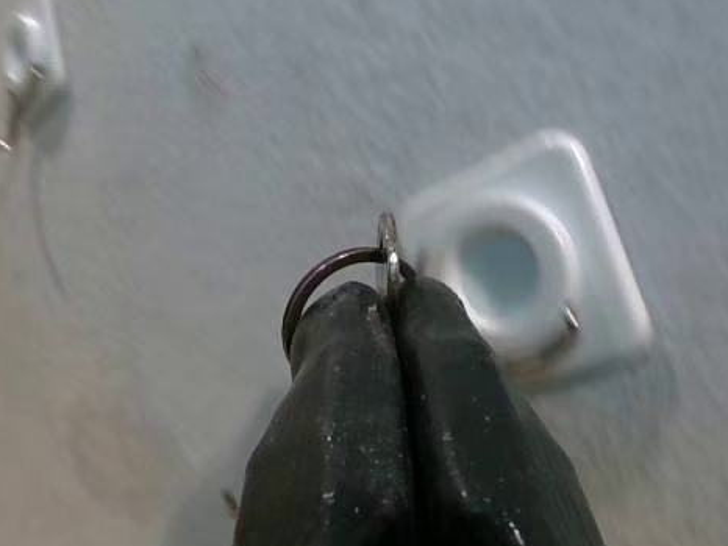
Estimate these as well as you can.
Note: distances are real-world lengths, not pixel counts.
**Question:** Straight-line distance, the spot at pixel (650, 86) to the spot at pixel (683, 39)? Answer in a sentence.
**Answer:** Measured in 3D, the distance from the spot at pixel (650, 86) to the spot at pixel (683, 39) is 0.8 centimetres.

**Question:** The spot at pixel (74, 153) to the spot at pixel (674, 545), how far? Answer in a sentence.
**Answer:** Taking depth into account, the spot at pixel (74, 153) and the spot at pixel (674, 545) are 23.0 centimetres apart.

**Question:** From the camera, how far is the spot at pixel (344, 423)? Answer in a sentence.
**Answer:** The distance from the camera to the spot at pixel (344, 423) comes out to 6.3 centimetres.

